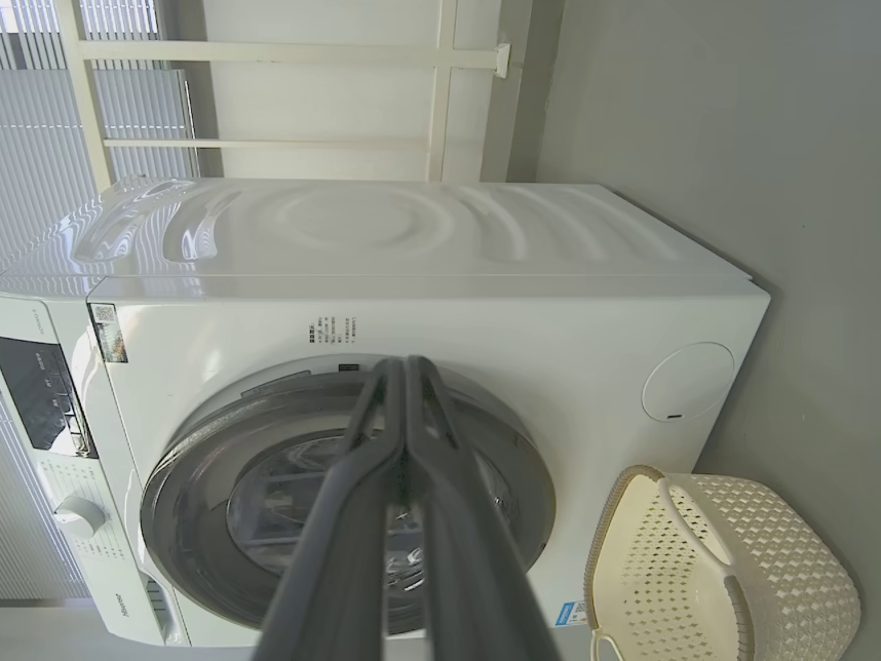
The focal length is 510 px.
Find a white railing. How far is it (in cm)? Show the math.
Pixel: (442, 56)
Edges: (66, 56), (507, 45)
Span in pixels = sqrt((507 - 66)^2 + (56 - 45)^2) = 441 px
Physical span ≈ 87.1 cm
Depth = focal length * physical span / span in pixels = 510 * 87.1 / 441 = 100.7 cm
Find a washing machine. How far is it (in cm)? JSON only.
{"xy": [190, 323], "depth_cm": 46.5}
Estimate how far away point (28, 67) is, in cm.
107.8
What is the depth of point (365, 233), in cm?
59.3
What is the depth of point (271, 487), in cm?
58.4
